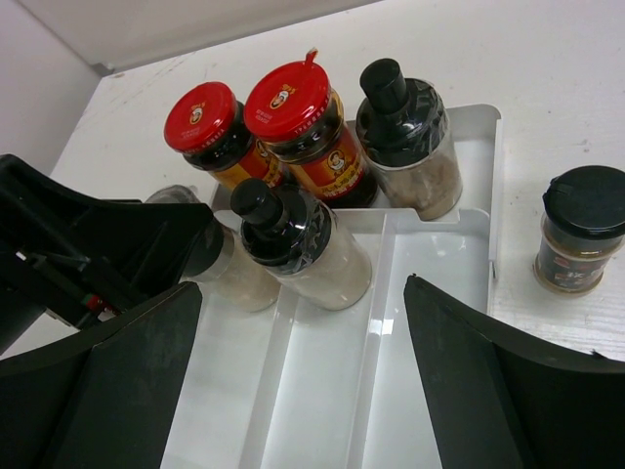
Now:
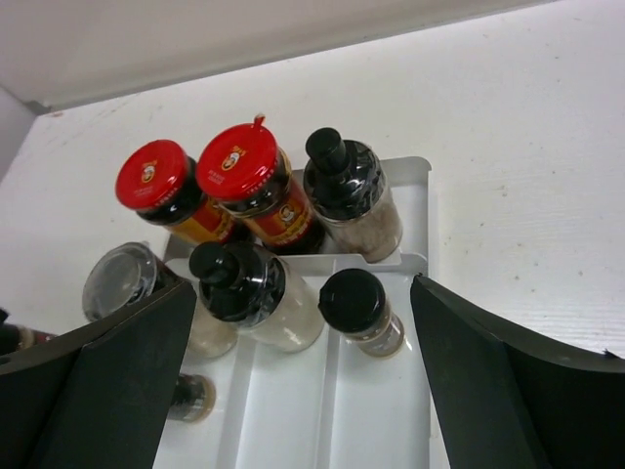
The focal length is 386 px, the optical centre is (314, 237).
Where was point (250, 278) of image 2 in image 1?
[293, 224]
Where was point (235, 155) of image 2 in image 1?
[284, 94]
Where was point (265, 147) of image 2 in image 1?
[316, 84]
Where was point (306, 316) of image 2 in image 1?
[351, 272]
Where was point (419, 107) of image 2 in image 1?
[490, 56]
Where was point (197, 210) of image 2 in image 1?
[244, 156]
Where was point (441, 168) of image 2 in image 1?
[512, 121]
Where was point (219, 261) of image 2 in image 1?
[260, 199]
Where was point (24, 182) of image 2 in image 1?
[88, 139]
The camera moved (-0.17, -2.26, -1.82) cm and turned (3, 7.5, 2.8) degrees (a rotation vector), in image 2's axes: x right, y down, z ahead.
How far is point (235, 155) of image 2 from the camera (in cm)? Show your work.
Match in image 1: (284, 94)
Lens distortion: small
Without the rotation = (284, 94) rotated by (-3, -7.5, -2.8) degrees = (227, 117)
Shift in y = 117 - 155 = -38 px
Pixels from centre = 117 - 237 = -120 px
Depth = (focal length × move down - pixels from centre × move ahead) / shift = (386 × (-2.26) - (-120) × (-1.82)) / (-38) = (-872.36 - 218.4) / (-38) = -1090.76 / (-38) = 28.7 cm
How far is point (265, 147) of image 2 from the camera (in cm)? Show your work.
Match in image 1: (316, 84)
Lens distortion: small
Without the rotation = (316, 84) rotated by (-3, -7.5, -2.8) degrees = (259, 107)
Shift in y = 107 - 147 = -40 px
Pixels from centre = 107 - 237 = -130 px
Depth = (focal length × move down - pixels from centre × move ahead) / shift = (386 × (-2.26) - (-130) × (-1.82)) / (-40) = (-872.36 - 236.6) / (-40) = -1108.96 / (-40) = 27.7 cm
